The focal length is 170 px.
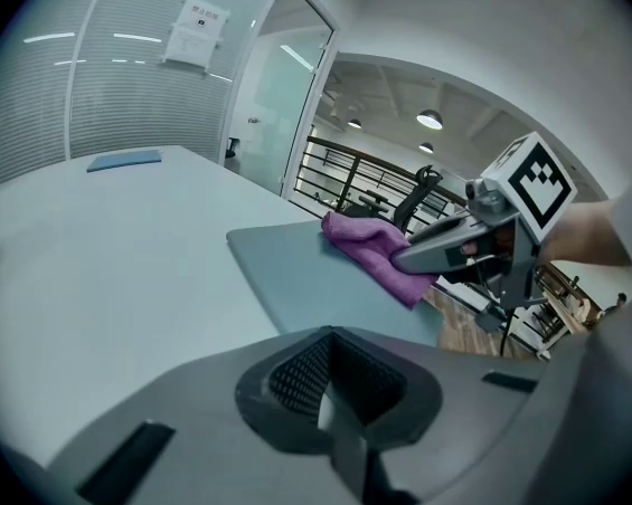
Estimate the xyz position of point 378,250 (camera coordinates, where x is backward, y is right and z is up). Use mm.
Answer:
(-190, 74, 2)

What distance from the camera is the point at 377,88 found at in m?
2.782

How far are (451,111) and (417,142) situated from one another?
1070 millimetres

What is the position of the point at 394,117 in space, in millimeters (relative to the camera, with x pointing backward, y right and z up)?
(-3163, 1872, 3315)

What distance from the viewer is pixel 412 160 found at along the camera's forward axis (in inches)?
133.23

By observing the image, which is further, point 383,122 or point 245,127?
point 383,122

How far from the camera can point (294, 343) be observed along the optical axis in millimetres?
87

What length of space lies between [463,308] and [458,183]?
345.2cm

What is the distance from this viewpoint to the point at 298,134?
1832 millimetres

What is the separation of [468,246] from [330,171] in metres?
2.671

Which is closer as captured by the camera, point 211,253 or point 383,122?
point 211,253

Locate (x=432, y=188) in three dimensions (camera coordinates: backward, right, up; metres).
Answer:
(-1.075, 0.893, 0.493)

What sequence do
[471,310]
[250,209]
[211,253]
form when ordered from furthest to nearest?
[471,310] > [250,209] > [211,253]

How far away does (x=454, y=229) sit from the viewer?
136 mm

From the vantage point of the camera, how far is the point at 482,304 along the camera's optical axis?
1626mm

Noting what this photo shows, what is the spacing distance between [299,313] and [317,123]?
552.4 centimetres

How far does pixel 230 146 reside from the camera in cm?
258.6

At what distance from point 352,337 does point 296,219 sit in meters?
0.222

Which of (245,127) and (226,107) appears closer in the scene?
(226,107)

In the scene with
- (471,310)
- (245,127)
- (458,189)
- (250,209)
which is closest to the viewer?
(250,209)

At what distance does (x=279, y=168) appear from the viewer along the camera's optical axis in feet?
7.067

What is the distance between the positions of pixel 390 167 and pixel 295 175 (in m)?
1.261

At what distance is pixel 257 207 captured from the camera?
0.278 meters
